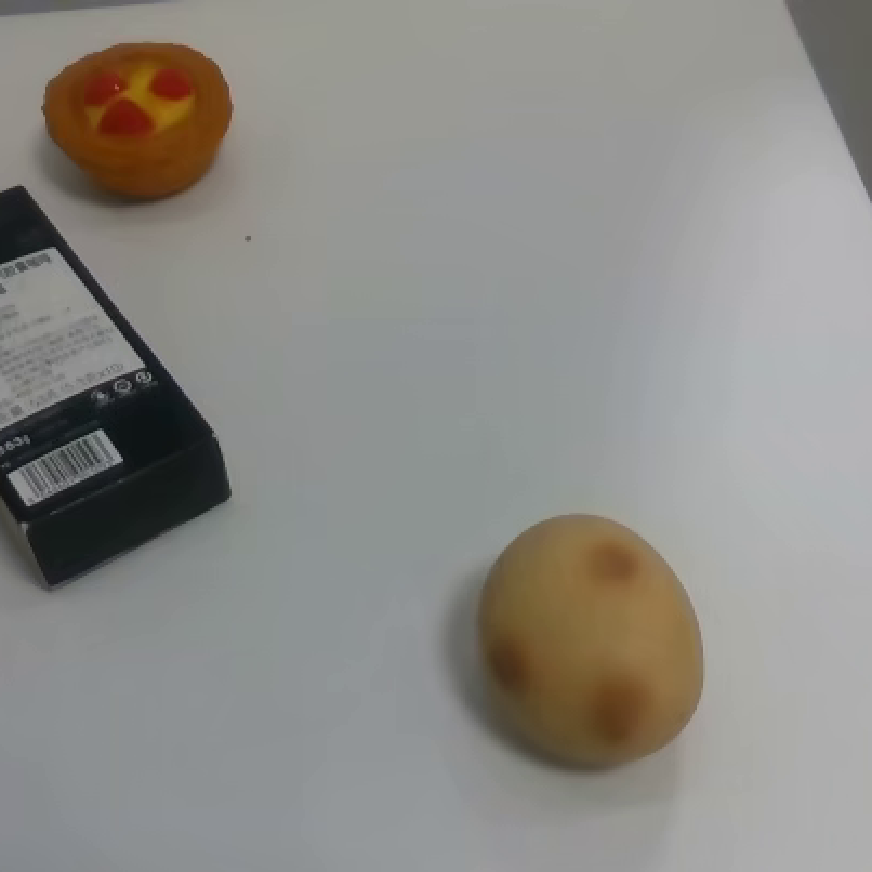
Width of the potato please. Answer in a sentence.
It's about 6.2 cm across.
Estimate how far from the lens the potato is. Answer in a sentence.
Its depth is about 36.6 cm.
